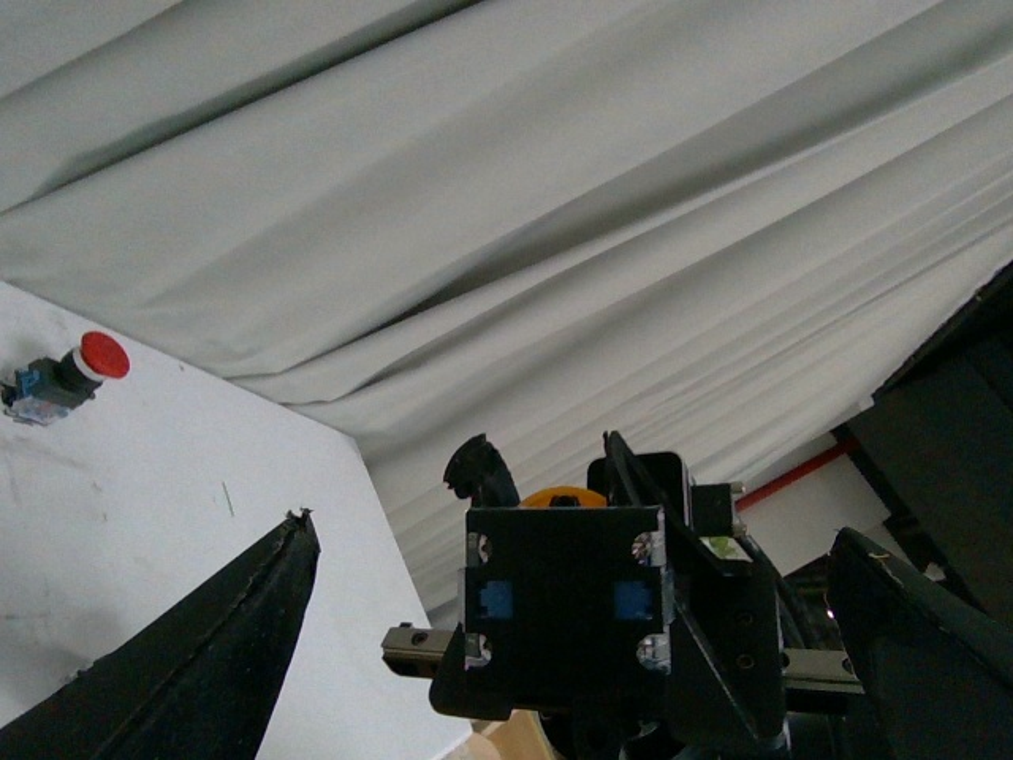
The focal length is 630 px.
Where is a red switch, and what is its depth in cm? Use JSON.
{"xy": [64, 372], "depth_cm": 43.1}
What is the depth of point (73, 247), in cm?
46.9
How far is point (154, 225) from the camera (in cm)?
47.3
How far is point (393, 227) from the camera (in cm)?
58.8
